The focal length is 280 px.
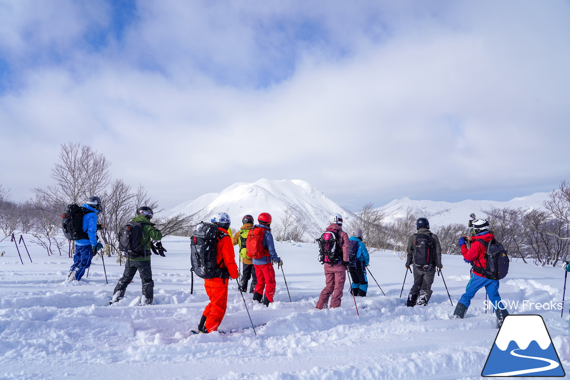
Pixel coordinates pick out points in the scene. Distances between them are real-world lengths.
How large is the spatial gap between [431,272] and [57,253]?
48.2ft

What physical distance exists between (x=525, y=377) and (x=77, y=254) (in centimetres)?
826

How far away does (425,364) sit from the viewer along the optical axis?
3.35 m

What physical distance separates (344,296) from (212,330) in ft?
12.9

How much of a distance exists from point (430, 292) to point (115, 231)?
1236 cm

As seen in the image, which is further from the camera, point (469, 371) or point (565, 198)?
point (565, 198)

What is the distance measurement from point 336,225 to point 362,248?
145 centimetres

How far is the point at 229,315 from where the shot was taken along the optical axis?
4.99m

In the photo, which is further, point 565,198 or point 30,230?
point 30,230

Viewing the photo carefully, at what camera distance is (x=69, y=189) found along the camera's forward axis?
12.7 metres

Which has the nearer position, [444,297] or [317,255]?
[444,297]

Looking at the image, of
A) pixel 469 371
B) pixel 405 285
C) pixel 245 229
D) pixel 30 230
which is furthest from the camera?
pixel 30 230

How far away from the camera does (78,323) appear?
13.9 feet

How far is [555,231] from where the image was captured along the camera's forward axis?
2289cm

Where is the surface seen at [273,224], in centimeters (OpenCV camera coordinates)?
(-247, 728, 5969)

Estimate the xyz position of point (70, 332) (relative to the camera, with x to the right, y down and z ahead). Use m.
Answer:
(-3.02, 2.00, 4.00)

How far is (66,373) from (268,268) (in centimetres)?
352

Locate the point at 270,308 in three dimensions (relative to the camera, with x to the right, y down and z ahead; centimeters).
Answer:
(-28, 229, 552)

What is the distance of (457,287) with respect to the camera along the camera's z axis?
8.78 metres

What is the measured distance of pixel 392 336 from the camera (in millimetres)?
4219

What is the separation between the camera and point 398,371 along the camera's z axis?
10.5 ft

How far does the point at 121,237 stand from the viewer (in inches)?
215

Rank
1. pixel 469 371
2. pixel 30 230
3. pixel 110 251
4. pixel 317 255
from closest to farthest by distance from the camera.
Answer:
pixel 469 371 < pixel 110 251 < pixel 317 255 < pixel 30 230
